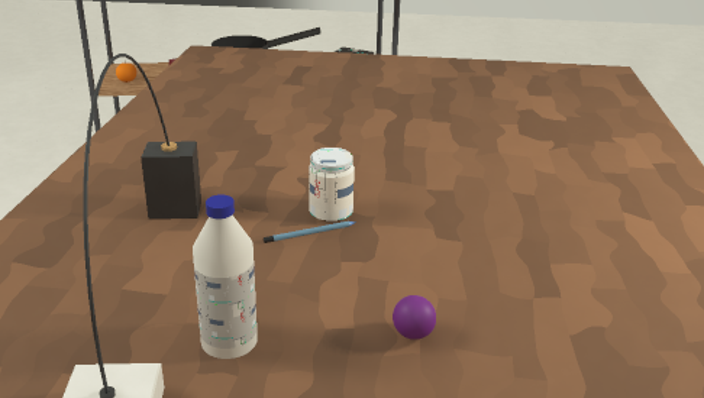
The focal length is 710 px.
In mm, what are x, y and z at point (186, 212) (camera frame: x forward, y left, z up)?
(1075, 255, -20)

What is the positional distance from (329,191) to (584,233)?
0.39m

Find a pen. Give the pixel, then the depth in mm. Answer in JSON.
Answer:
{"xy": [307, 232], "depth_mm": 1046}

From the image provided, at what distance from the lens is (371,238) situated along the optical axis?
1.05 meters

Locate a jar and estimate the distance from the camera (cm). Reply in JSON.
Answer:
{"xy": [330, 184], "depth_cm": 104.7}

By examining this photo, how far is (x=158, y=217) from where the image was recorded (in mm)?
1076

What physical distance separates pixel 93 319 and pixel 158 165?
0.41 meters

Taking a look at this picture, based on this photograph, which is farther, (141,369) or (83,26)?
(83,26)

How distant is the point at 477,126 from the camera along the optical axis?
4.666 feet

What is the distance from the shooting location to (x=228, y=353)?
2.662 ft

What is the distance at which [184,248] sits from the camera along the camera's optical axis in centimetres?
101.1

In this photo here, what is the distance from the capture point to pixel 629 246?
104.7 centimetres

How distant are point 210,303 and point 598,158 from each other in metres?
0.82

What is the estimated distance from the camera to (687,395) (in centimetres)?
79.1

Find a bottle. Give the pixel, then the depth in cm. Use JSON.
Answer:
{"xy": [225, 282], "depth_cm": 76.4}

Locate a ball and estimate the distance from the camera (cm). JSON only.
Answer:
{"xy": [415, 317], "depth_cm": 82.5}

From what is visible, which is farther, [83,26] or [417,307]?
[83,26]

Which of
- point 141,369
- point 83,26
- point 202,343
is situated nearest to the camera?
point 141,369

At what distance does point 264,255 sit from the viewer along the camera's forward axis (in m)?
1.00

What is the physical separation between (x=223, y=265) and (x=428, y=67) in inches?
43.86

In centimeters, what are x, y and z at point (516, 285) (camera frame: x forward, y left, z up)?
(95.6, -21.7, -11.4)
